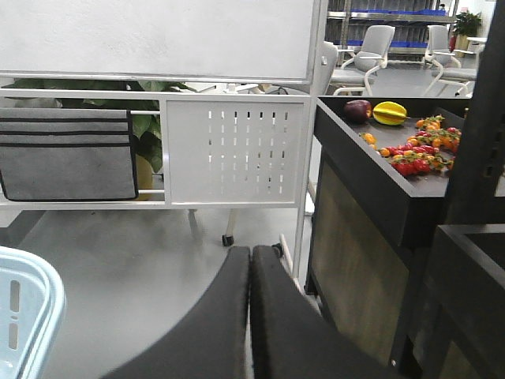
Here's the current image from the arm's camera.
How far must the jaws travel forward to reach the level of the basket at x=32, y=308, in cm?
17.1 centimeters

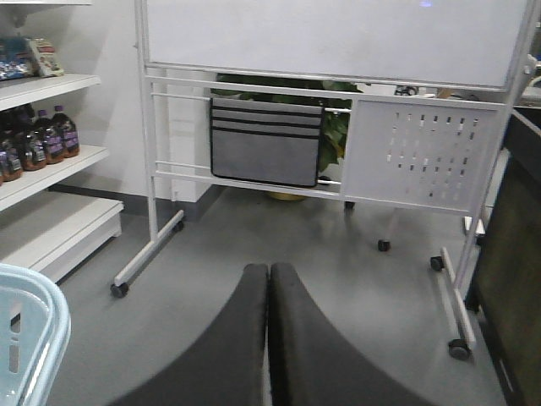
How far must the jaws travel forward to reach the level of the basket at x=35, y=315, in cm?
19.4 centimeters

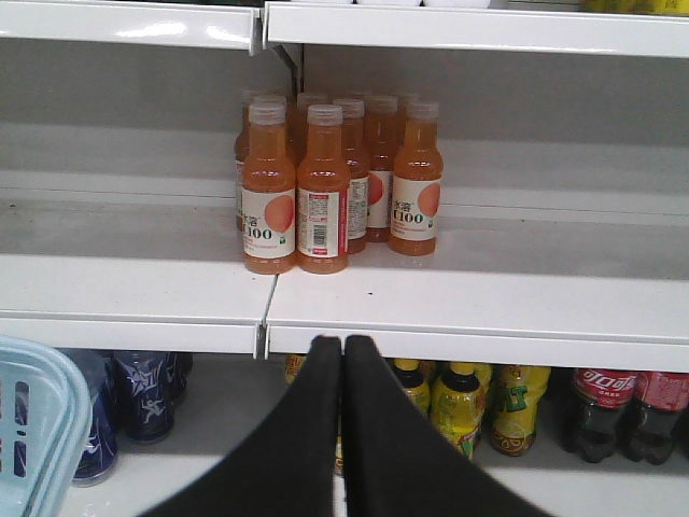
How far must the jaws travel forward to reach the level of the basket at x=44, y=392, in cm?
17.1 centimeters

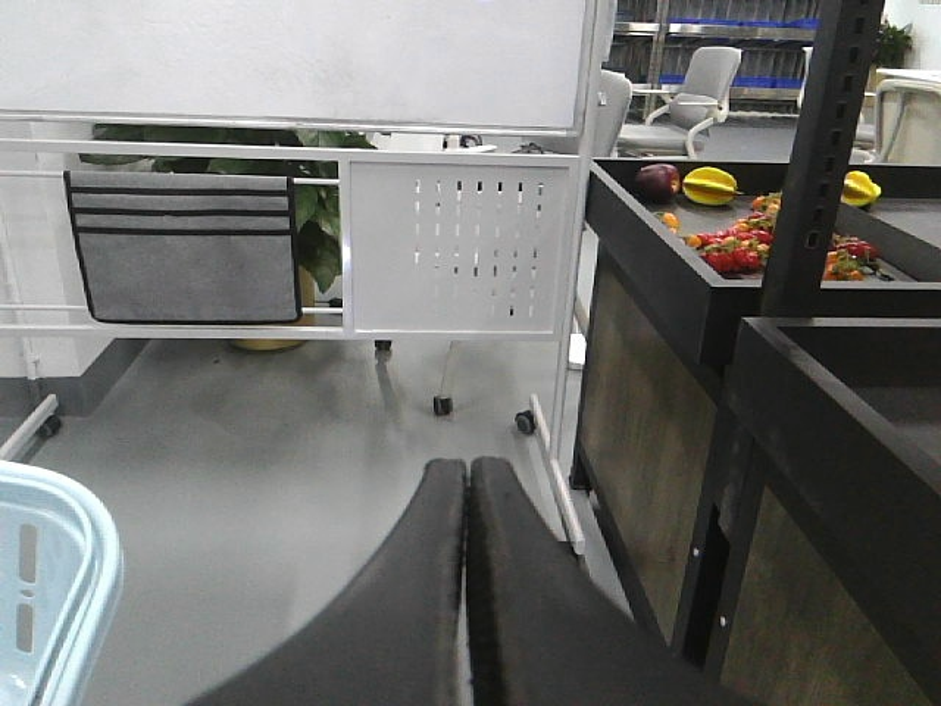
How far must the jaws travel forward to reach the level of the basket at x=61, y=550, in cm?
17.3 centimeters

